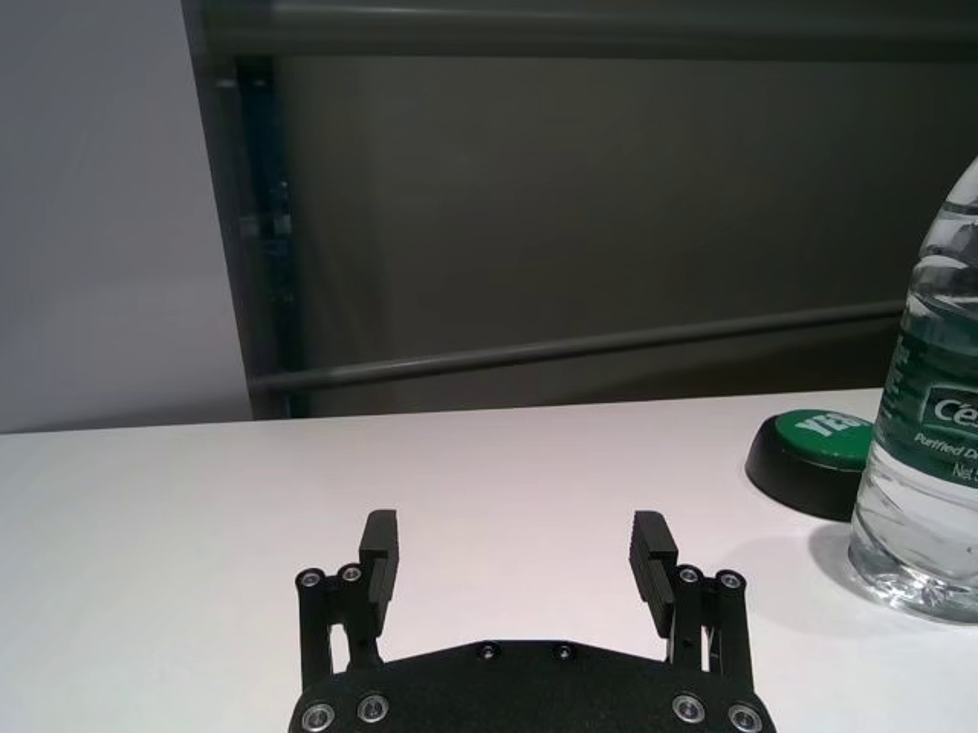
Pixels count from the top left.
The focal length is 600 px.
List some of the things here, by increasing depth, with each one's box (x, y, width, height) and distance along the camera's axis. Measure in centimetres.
- clear plastic water bottle: [850, 160, 128, 463]; 26.9 cm
- green and black button: [746, 409, 127, 112]; 32.6 cm

